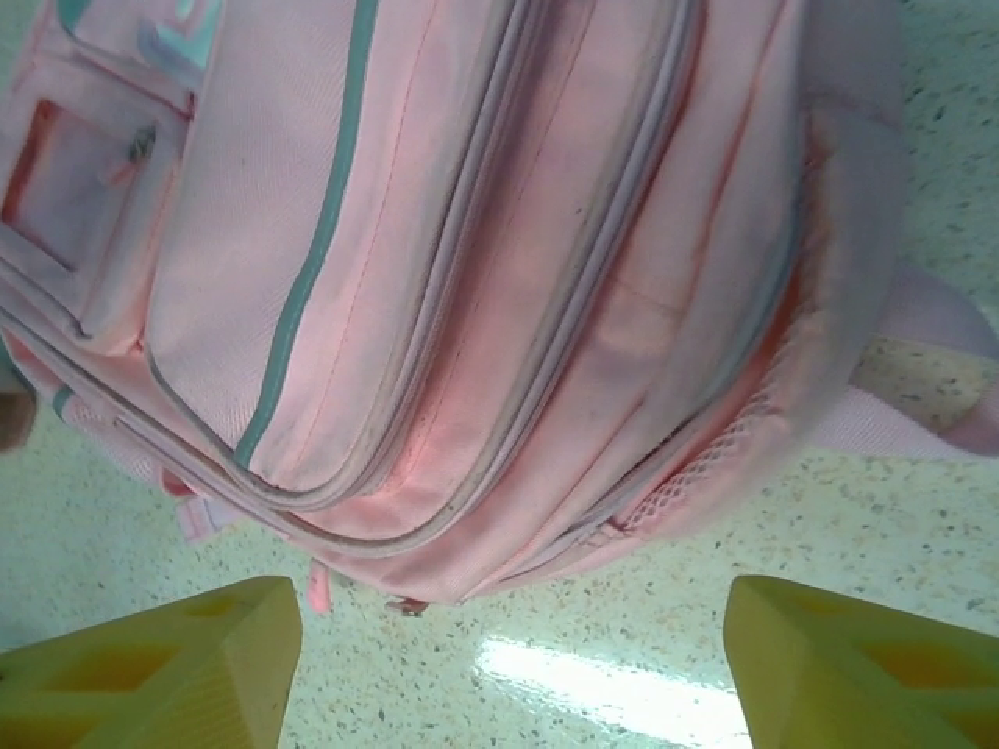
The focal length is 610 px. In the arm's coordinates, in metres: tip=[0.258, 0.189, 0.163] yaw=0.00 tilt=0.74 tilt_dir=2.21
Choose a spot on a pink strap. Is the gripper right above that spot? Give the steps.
Pink strap: at (927, 312)
Spot straight below the gripper: (674, 530)
Gap right in the image ≈ 0.073 m
Gap up in the image ≈ 0.066 m
Image right, in the arm's axes = (cos(yaw), sin(yaw)) = (cos(0.00), sin(0.00)) = (1.000, 0.000)
Image up, in the arm's axes = (-sin(yaw), cos(yaw)) = (0.000, 1.000)
Move = gap right × image right + gap up × image up = 0.073 × (1.000, 0.000) + 0.066 × (0.000, 1.000) = (0.073, 0.066) m
Goal = tip + move = (0.258, 0.189) + (0.073, 0.066) = (0.331, 0.255) m
Length of the move = √(0.073² + 0.066²) = 0.098 m
Lined up (within 0.02 m)? 0.098 ≥ 0.02, so no
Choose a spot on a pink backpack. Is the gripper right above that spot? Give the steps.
Pink backpack: at (465, 292)
Spot straight below the gripper: (674, 530)
Gap right in the image ≈ -0.042 m
Gap up in the image ≈ 0.067 m
Image right, in the arm's axes = (cos(yaw), sin(yaw)) = (cos(0.00), sin(0.00)) = (1.000, 0.000)
Image up, in the arm's axes = (-sin(yaw), cos(yaw)) = (0.000, 1.000)
Move = gap right × image right + gap up × image up = -0.042 × (1.000, 0.000) + 0.067 × (0.000, 1.000) = (-0.042, 0.067) m
Goal = tip + move = (0.258, 0.189) + (-0.042, 0.067) = (0.216, 0.256) m
Length of the move = √((-0.042)² + 0.067²) = 0.079 m
Lined up (within 0.02 m)? 0.079 ≥ 0.02, so no
